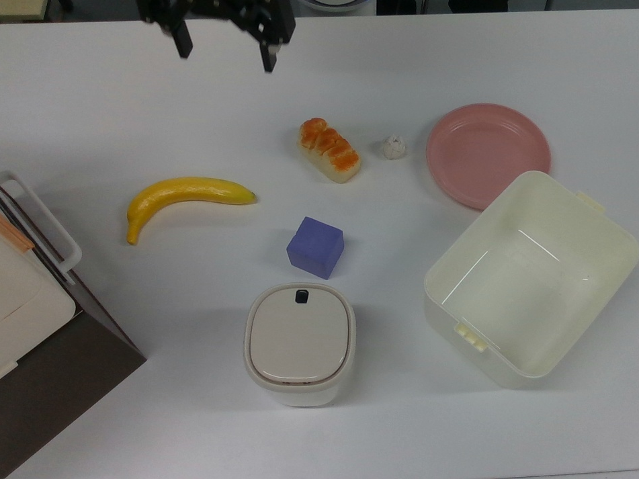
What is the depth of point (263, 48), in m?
0.599
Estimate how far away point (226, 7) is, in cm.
55.3
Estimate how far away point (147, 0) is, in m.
0.574
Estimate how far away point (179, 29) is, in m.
0.610
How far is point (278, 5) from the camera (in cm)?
55.1
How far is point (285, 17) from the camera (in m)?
0.582
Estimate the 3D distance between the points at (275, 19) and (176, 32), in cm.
11.7
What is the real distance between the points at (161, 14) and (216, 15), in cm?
6.3
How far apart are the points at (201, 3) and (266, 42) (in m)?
0.068
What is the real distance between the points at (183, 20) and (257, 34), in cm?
9.1
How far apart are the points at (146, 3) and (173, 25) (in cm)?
3.0
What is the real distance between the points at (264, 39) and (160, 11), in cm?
11.0
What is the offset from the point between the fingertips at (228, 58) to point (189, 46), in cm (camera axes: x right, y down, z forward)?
-4.2, -1.3, 0.2
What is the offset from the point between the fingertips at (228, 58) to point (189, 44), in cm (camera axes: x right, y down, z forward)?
-4.2, -1.5, 0.1
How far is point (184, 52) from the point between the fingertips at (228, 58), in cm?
4.6
